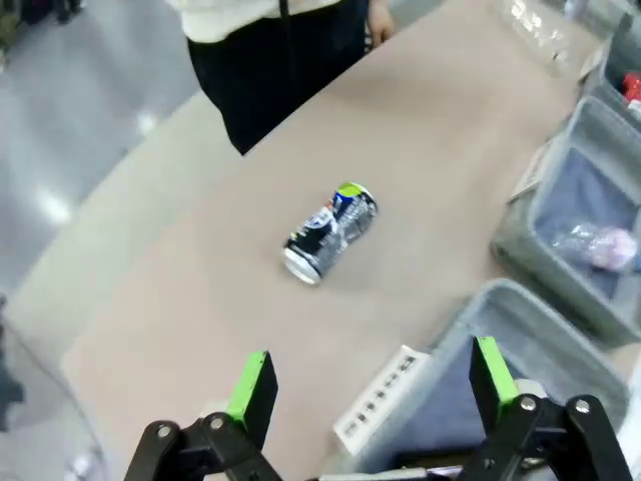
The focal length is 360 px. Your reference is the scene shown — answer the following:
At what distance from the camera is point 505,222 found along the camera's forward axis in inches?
15.68

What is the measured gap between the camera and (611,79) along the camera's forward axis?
0.52 m

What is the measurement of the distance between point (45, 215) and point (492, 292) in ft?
6.64

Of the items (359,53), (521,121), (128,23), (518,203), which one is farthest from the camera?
(128,23)

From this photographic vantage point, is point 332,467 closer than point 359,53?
Yes

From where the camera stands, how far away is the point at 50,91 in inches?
68.39

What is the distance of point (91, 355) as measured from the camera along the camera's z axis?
364 mm

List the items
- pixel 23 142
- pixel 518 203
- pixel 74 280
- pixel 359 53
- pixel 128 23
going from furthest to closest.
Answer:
1. pixel 128 23
2. pixel 23 142
3. pixel 74 280
4. pixel 359 53
5. pixel 518 203

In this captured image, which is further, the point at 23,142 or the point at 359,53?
the point at 23,142

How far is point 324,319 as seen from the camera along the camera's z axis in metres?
0.38

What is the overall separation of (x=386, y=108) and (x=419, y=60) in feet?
0.48

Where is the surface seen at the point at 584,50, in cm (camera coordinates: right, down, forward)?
(59.9, -48.7, 58.8)

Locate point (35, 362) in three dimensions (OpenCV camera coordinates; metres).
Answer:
(-1.292, 0.455, 1.179)

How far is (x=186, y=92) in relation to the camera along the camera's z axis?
1681mm

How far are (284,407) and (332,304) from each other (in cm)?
12.0

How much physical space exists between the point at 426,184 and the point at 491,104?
0.712ft

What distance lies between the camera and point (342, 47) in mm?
554

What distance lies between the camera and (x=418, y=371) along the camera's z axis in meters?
0.29

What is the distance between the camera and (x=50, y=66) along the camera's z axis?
5.924 ft

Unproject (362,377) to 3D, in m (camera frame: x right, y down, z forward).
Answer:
(0.035, 0.122, 0.359)

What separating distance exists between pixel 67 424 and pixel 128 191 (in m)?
1.08

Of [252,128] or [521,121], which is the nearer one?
[521,121]

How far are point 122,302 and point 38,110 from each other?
2352 mm
